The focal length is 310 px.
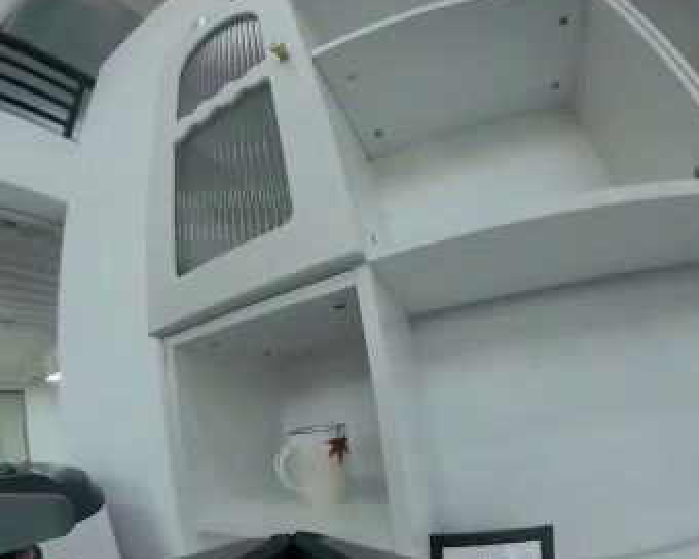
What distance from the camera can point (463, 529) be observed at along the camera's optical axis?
0.375m

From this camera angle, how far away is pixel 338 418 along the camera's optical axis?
1.620ft

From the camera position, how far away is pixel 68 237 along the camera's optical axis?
1187 millimetres

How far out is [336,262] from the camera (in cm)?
28.7

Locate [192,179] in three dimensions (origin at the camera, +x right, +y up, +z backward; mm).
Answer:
(-212, 150, -413)

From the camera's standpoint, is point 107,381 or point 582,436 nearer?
point 582,436

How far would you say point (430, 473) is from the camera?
390 mm

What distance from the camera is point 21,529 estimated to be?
0.207 ft

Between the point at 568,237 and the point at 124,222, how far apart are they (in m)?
1.193

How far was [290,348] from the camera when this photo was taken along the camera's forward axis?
0.504 metres

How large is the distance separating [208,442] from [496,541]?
395mm

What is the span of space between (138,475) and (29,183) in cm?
152.5

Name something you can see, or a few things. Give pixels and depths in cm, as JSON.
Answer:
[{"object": "cup", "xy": [315, 465], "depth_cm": 31.2}]

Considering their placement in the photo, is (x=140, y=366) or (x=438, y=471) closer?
(x=438, y=471)

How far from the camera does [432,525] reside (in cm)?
33.4

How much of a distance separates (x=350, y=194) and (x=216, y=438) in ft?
1.166

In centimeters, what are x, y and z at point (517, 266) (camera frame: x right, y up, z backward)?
(19.2, 2.2, -35.5)

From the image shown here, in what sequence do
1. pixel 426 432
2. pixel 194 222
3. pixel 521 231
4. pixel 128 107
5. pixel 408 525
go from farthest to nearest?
pixel 128 107, pixel 426 432, pixel 194 222, pixel 521 231, pixel 408 525
